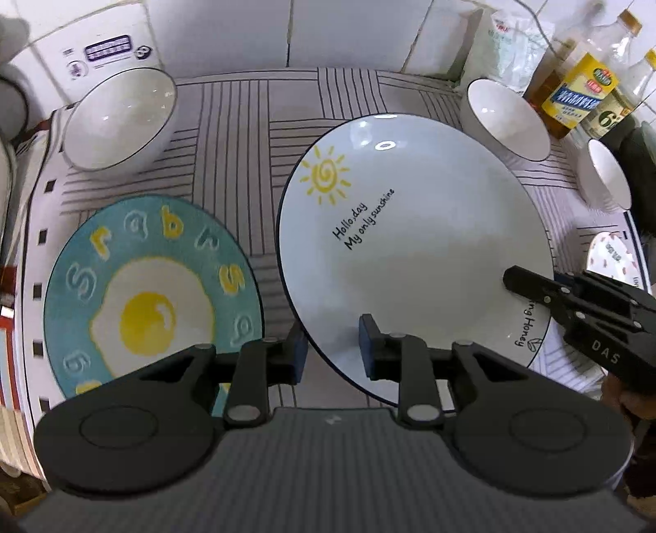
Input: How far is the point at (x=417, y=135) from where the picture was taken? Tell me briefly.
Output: Its depth is about 20.2 cm.
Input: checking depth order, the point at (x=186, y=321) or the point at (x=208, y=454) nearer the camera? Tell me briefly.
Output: the point at (x=208, y=454)
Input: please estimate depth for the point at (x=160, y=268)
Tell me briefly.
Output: Maybe 23.2 cm.
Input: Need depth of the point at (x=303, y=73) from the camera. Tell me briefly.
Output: 31.1 cm, roughly.
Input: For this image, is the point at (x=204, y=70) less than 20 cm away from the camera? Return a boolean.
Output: false
